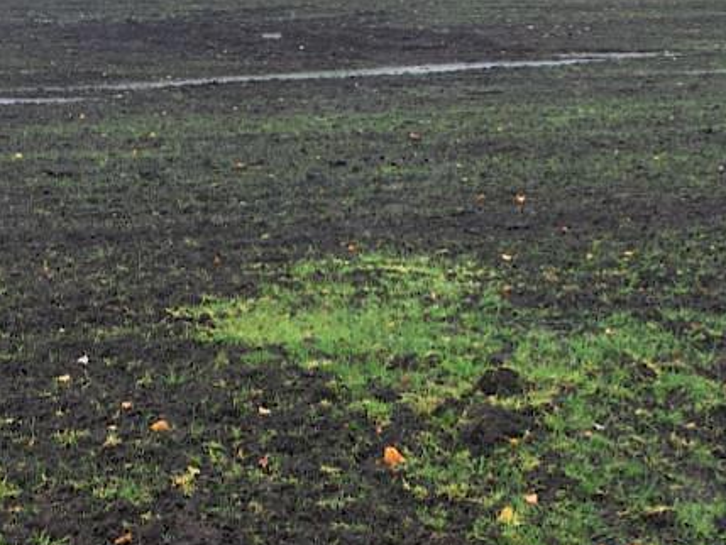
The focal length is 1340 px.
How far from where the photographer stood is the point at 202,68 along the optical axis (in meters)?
14.8

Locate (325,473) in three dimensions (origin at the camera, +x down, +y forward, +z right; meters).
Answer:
(0.72, 4.87, -0.13)

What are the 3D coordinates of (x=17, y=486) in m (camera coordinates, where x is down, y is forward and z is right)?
(0.75, 4.83, -1.20)

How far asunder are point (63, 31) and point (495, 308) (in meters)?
12.9

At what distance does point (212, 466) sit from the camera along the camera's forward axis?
16.2ft

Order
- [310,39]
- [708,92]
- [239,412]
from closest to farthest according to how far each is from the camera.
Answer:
[239,412] → [708,92] → [310,39]

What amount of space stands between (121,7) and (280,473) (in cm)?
1712

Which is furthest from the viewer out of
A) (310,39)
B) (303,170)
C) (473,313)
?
(310,39)

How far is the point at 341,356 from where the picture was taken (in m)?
5.95

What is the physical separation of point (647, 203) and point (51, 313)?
385 cm

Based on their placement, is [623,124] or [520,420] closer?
[520,420]

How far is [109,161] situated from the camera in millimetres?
10028

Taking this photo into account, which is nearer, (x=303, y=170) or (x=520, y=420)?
(x=520, y=420)

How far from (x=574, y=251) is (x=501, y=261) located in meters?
0.47

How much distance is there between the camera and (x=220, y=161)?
997cm

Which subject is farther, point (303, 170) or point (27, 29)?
point (27, 29)

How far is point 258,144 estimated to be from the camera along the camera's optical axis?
1060 centimetres

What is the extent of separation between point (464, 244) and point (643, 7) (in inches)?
531

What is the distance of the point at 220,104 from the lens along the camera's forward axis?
41.0 ft

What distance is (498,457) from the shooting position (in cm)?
495

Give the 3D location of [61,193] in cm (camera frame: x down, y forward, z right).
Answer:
(-52, 906, -197)

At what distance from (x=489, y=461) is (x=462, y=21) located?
1435cm

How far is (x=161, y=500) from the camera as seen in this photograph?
15.4 ft
